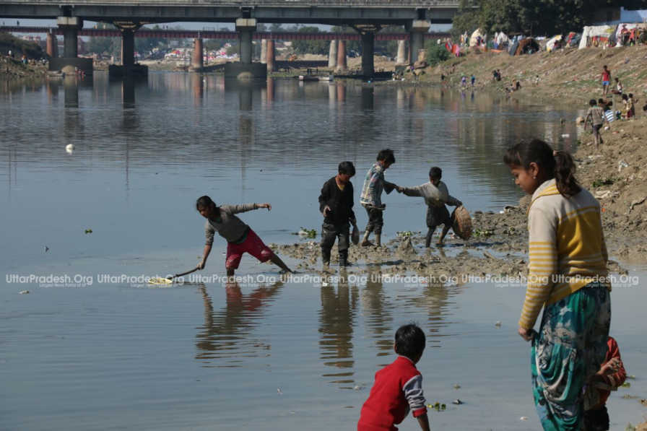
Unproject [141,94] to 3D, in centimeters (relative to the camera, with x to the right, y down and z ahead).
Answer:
(-1514, -1001, 7788)

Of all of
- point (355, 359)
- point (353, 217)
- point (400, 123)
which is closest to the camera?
point (355, 359)

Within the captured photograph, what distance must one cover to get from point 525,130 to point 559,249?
33881 mm

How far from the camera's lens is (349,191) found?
12031 millimetres

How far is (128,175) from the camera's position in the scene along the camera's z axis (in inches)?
945

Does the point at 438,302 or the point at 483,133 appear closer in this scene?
the point at 438,302

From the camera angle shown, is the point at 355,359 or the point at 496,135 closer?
the point at 355,359

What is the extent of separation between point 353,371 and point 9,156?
2254 cm

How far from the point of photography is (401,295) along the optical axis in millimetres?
11086

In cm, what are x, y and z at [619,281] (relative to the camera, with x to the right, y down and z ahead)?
(355, 80, 1123)

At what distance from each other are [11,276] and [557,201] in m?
9.70

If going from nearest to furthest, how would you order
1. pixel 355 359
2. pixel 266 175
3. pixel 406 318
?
pixel 355 359, pixel 406 318, pixel 266 175

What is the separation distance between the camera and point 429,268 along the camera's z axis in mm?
12625

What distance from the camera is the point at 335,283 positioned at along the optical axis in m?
11.9

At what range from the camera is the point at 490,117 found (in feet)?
151

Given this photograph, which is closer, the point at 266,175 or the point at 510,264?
the point at 510,264

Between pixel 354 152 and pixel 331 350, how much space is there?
21.8 meters

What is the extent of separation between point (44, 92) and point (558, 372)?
2934 inches

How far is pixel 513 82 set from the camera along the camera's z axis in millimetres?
72750

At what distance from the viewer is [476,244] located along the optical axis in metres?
14.4

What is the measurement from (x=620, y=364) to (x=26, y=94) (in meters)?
70.0

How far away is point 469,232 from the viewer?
14109mm

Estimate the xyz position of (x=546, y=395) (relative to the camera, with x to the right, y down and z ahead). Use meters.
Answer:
(1.20, 0.97, 5.04)
